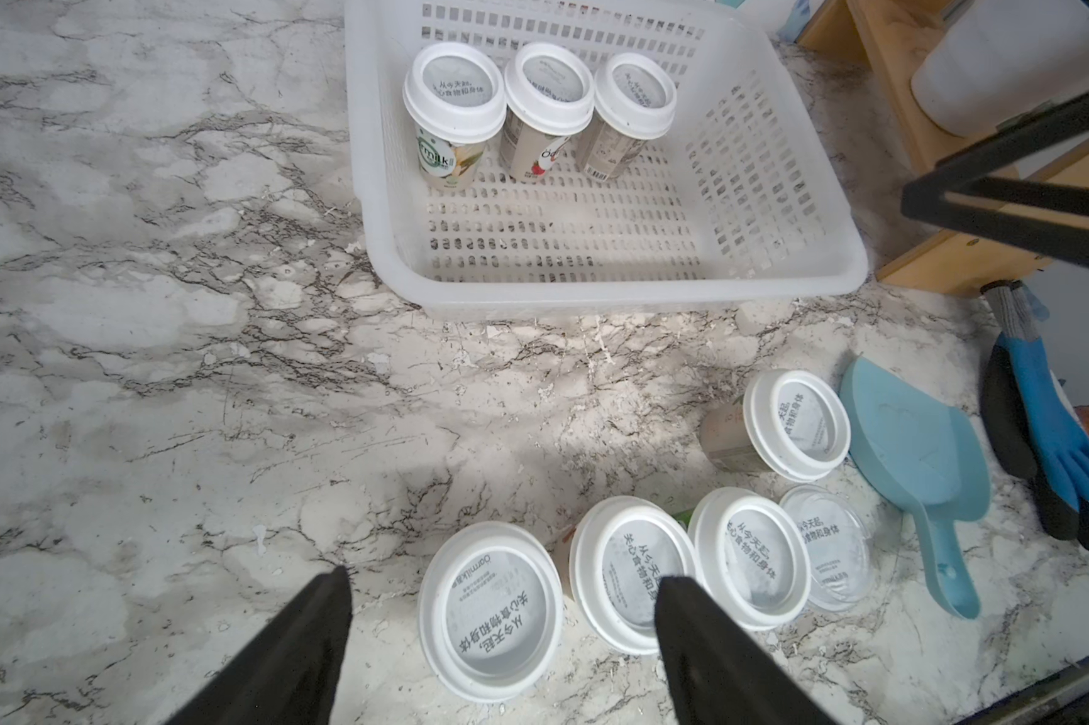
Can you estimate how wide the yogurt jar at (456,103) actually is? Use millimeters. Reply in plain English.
Maybe 63 mm.
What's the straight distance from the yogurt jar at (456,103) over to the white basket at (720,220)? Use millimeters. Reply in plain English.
Looks like 248 mm.
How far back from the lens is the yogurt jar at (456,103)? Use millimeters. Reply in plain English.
It's roughly 287 mm from the lens.
